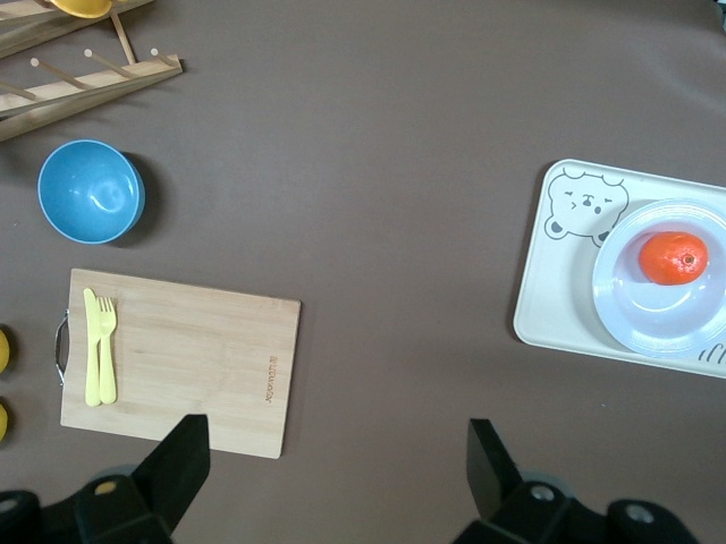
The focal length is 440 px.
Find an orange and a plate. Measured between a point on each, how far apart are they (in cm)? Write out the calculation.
Orange: at (673, 257), depth ≈ 57.4 cm
Plate: at (648, 315), depth ≈ 63.4 cm
Difference in the image plane ≈ 8.2 cm
Depth difference = 63.4 - 57.4 = 6.0 cm
Total distance = √(difference in the image plane² + depth difference²) = √(8.2² + 6.0²) = 10.2 cm
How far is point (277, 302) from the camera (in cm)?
62.5
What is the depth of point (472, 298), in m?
0.636
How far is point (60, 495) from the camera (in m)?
0.672
